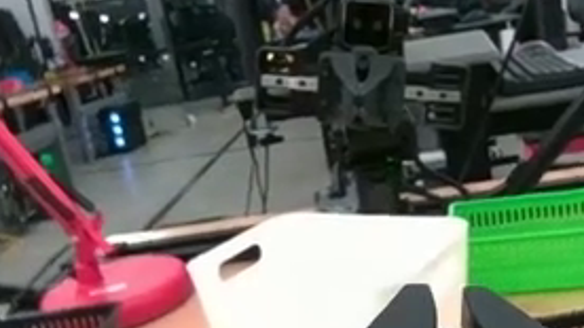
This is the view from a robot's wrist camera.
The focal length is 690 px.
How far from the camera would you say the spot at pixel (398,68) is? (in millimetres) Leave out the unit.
586
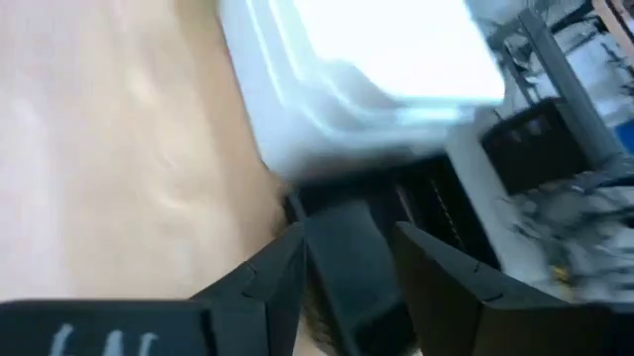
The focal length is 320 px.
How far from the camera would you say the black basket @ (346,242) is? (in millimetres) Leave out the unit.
233
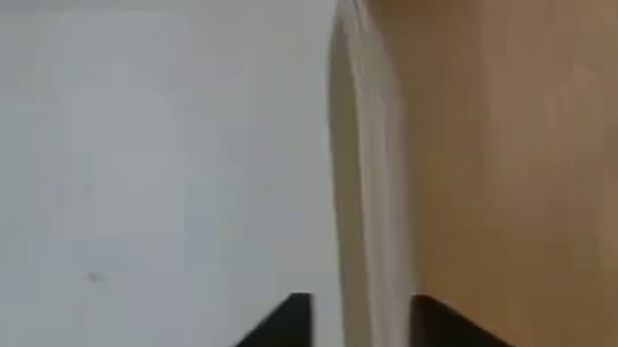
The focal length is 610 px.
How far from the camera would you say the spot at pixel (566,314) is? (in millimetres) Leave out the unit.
203
